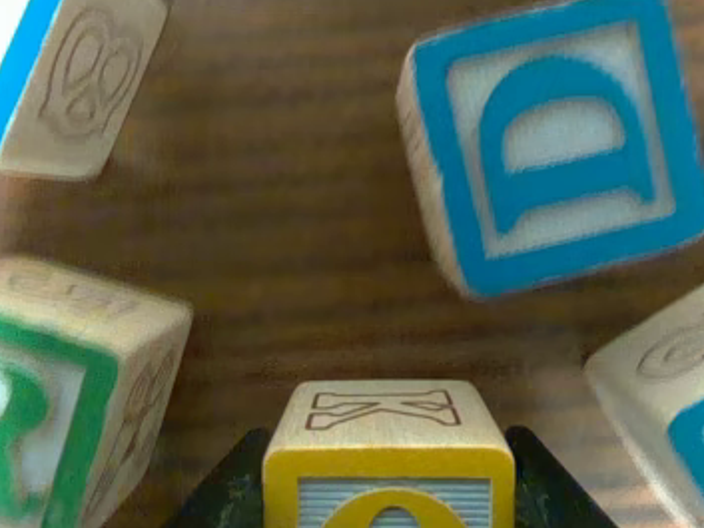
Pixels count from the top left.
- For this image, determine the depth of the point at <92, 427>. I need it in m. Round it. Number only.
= 0.08
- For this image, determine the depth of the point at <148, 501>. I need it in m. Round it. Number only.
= 0.11
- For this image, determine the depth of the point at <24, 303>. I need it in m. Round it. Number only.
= 0.08
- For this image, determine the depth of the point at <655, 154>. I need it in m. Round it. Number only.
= 0.07
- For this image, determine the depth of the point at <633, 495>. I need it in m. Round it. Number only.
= 0.11
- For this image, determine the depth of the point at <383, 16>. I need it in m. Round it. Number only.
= 0.10
